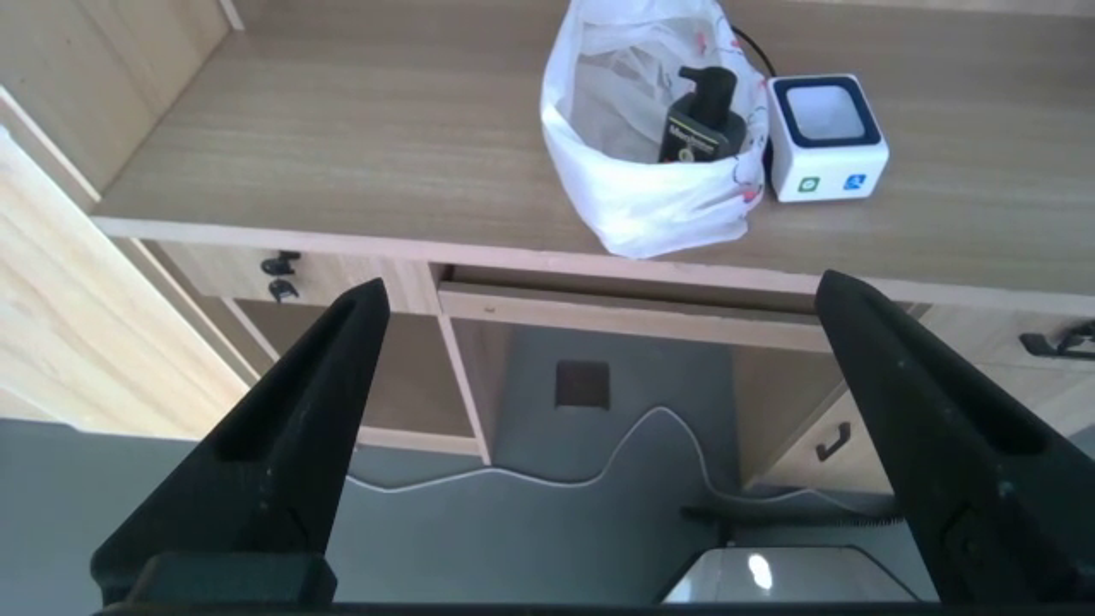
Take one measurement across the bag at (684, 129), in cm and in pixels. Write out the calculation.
True size ≈ 18.7 cm
Opposite edges: (543, 129), (767, 129)
Apparent size = 767 - 543 = 224 px
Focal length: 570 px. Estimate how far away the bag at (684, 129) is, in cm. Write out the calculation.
Distance = focal length · true size / apparent size = 570 · 18.7 / 224 = 47.6 cm
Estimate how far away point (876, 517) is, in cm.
104.4
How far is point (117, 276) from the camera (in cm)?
61.6
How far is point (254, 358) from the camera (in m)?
0.805
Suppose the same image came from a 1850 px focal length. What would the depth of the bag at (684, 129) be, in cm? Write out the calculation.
Distance = focal length · true size / apparent size = 1850 · 18.7 / 224 = 154.4 cm
